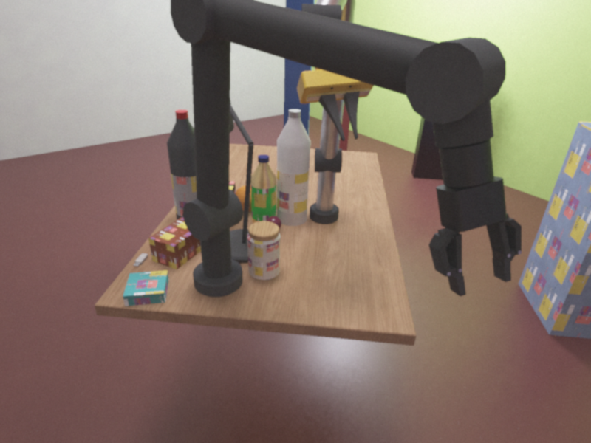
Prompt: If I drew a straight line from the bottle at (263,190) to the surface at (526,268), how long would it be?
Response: roughly 147 cm

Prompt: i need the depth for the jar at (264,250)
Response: roughly 87 cm

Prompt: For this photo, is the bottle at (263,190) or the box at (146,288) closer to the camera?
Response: the box

